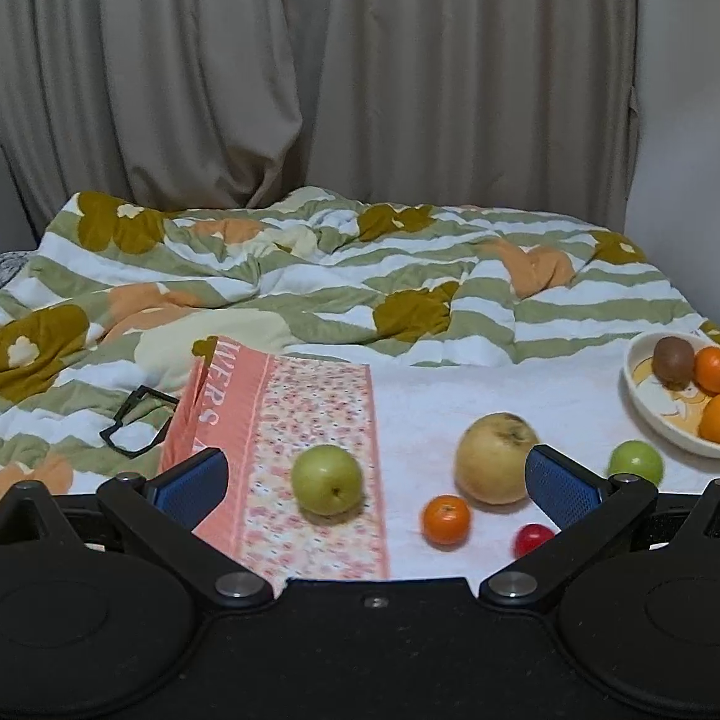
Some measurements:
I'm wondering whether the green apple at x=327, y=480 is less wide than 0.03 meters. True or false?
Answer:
False
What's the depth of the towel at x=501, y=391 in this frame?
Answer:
Approx. 45.4 centimeters
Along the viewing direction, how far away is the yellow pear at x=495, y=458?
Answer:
Approx. 32.1 centimeters
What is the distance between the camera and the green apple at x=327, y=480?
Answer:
Approx. 31.9 centimeters
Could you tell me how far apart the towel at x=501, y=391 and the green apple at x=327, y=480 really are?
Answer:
Approx. 21.4 centimeters
